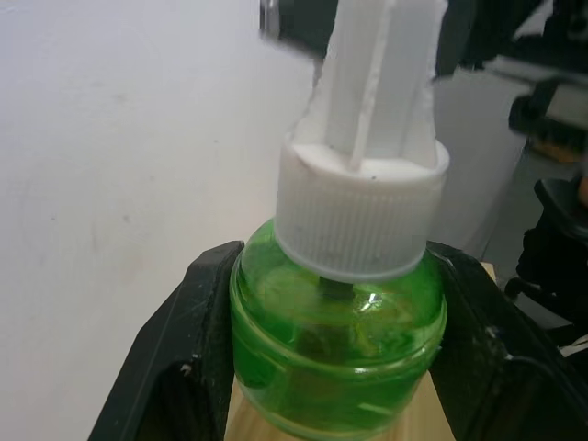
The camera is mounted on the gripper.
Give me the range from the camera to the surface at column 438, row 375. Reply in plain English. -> From where the picture was taken, the surface at column 438, row 375 is about 72 millimetres away.
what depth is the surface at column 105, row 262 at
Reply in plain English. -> The z-distance from the camera to the surface at column 105, row 262 is 213 millimetres.
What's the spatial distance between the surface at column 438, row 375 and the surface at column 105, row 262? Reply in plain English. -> The actual distance between the surface at column 438, row 375 and the surface at column 105, row 262 is close to 199 millimetres.
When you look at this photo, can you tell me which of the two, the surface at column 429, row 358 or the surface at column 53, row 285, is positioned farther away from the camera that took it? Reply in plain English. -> Between the surface at column 429, row 358 and the surface at column 53, row 285, the more distant from the lens is the surface at column 53, row 285.
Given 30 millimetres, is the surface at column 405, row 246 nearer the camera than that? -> no
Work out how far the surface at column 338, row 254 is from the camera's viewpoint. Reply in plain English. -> The surface at column 338, row 254 appears at a camera distance of 60 millimetres.
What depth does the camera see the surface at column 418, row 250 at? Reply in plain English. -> The camera is separated from the surface at column 418, row 250 by 63 millimetres.
